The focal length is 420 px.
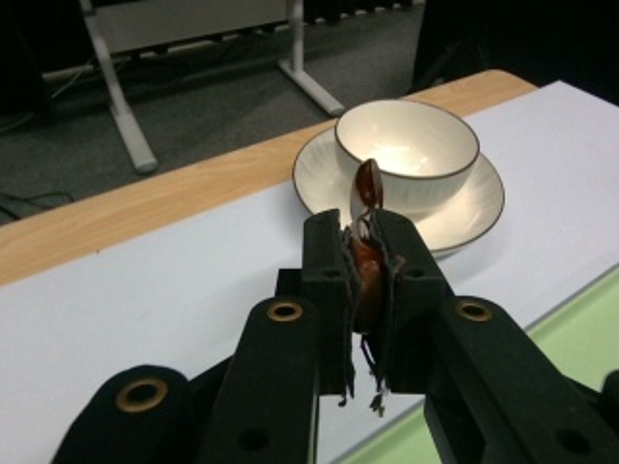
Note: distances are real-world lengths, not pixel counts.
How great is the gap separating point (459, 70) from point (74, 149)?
139.2 cm

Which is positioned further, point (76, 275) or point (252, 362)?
point (76, 275)

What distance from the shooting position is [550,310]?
0.308 meters

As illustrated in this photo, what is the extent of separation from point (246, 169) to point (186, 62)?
1.719m

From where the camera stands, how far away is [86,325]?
29.3 cm

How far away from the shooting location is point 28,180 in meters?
1.354

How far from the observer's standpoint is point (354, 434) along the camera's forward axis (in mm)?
246

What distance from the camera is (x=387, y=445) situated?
0.765ft

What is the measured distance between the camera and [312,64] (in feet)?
6.304

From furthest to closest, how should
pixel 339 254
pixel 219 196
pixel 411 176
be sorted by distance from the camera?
pixel 219 196
pixel 411 176
pixel 339 254

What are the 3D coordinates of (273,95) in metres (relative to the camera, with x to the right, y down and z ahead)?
(-0.149, -0.569, 1.746)

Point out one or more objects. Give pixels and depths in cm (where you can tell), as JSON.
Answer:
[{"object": "bowl", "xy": [407, 144], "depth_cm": 38.0}, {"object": "spoon", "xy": [366, 194]}]

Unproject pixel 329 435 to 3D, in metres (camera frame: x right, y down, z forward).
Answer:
(0.012, 0.119, 0.244)

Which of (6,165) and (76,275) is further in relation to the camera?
(6,165)

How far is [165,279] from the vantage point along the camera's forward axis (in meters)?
0.322

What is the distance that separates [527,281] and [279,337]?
1.029 feet

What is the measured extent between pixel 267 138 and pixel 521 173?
1.207 m

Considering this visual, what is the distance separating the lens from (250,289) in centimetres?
31.7
